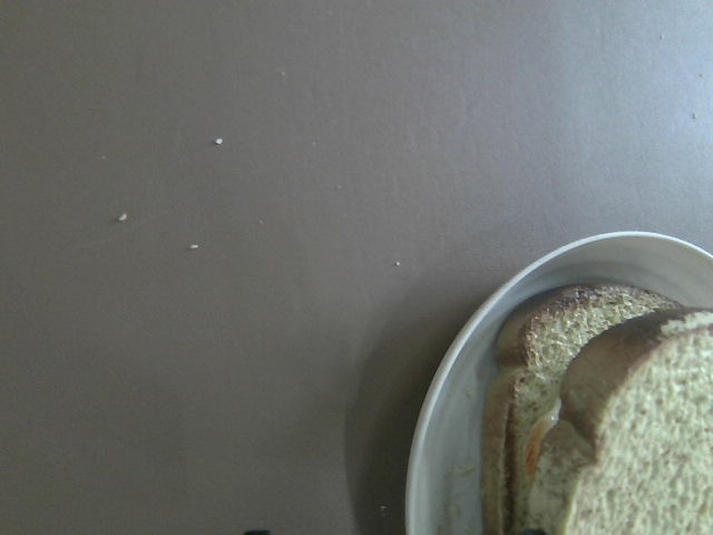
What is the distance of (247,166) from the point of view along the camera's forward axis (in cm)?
18.7

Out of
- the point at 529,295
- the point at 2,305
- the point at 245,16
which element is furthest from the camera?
the point at 529,295

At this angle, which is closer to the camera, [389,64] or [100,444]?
[100,444]

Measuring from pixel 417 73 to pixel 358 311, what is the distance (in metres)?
0.10

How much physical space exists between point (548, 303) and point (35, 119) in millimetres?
192

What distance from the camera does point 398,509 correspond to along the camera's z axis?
0.666 feet

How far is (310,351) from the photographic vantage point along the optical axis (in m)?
0.19

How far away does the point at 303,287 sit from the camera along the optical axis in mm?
191

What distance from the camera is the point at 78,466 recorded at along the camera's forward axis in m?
0.17

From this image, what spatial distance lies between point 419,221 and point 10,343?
14.8cm

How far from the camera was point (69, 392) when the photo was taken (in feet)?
0.54

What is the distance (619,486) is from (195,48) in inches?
8.22

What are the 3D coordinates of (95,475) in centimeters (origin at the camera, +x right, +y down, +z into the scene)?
(-8.5, 6.7, 16.8)

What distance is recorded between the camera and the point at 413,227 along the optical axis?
0.679ft

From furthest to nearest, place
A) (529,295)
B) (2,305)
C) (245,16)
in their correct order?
1. (529,295)
2. (245,16)
3. (2,305)

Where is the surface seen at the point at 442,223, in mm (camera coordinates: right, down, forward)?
(35, -19, 211)

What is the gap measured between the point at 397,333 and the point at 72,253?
118 mm

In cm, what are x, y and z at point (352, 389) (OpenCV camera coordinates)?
(-0.1, 4.6, 19.7)

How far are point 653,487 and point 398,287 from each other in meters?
0.11

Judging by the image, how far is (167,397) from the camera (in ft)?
0.57

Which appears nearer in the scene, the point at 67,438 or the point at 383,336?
the point at 67,438

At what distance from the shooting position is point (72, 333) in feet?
0.55

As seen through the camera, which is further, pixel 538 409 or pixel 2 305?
pixel 538 409
